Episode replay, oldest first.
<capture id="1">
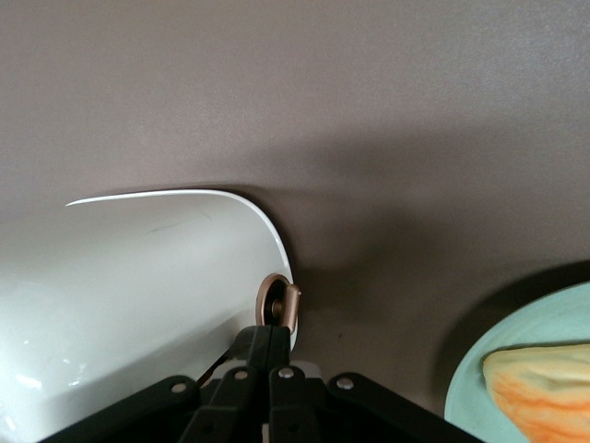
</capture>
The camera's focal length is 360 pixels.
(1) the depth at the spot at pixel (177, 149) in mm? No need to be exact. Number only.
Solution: 257
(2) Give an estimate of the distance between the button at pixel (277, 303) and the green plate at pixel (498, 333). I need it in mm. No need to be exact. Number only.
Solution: 121
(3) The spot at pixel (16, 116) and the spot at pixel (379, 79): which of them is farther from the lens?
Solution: spot at pixel (16, 116)
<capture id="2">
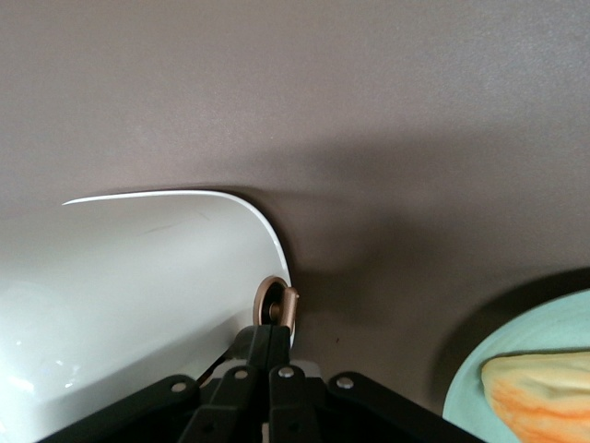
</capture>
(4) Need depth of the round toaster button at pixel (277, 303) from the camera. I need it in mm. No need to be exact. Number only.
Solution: 208
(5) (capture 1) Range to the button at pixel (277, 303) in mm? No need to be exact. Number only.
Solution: 208
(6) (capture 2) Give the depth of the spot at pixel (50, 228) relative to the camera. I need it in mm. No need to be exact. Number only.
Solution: 170
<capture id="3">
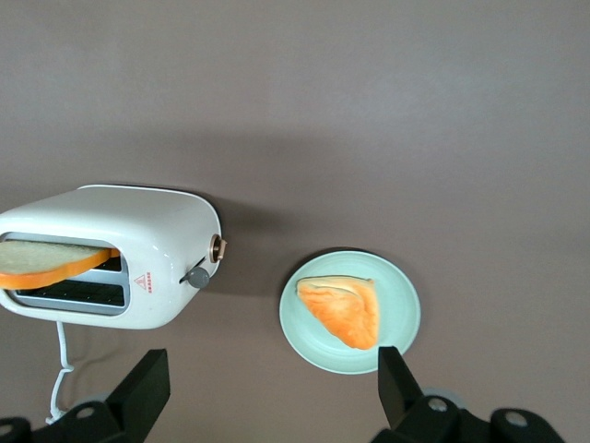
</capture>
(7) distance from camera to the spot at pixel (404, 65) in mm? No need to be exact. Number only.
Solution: 436
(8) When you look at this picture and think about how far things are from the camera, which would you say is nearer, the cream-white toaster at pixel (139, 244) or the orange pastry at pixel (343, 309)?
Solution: cream-white toaster
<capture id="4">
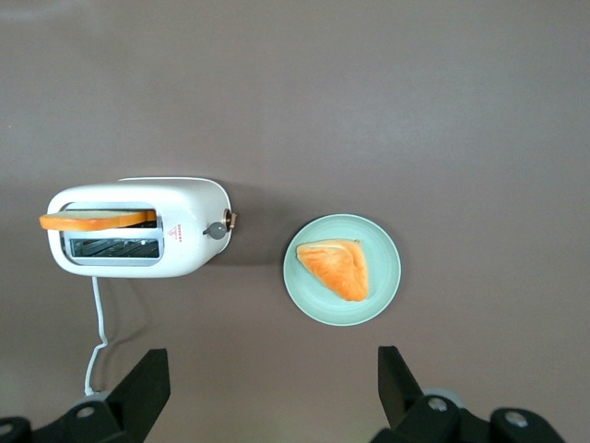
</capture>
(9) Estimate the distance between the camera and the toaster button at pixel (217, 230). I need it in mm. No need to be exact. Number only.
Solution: 492
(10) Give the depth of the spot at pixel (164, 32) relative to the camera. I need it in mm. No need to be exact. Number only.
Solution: 586
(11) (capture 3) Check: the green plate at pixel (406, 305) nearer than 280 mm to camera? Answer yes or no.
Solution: No.
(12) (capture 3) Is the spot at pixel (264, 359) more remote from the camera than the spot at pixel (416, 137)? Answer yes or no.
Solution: Yes.
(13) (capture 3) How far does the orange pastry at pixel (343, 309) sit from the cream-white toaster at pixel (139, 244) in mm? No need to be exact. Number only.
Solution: 274
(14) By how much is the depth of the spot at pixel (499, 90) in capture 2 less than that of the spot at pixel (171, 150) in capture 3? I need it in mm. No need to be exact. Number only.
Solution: 324
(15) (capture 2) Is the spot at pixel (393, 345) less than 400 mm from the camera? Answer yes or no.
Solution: Yes.
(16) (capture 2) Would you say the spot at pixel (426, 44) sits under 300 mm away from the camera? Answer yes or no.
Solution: Yes.
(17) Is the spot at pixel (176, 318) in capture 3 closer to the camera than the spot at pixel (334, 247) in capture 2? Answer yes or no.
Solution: No.
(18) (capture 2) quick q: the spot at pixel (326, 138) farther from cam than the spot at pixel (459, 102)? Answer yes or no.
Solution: Yes.
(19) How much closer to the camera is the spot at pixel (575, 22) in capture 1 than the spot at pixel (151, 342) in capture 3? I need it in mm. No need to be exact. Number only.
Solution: 431
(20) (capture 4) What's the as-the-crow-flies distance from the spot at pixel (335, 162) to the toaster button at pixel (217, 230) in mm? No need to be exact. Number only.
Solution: 235
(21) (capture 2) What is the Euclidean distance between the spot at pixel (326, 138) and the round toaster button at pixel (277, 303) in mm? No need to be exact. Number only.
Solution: 101
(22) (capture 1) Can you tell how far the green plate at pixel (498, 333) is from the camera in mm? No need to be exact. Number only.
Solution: 188
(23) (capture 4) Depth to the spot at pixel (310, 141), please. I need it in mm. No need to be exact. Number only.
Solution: 600
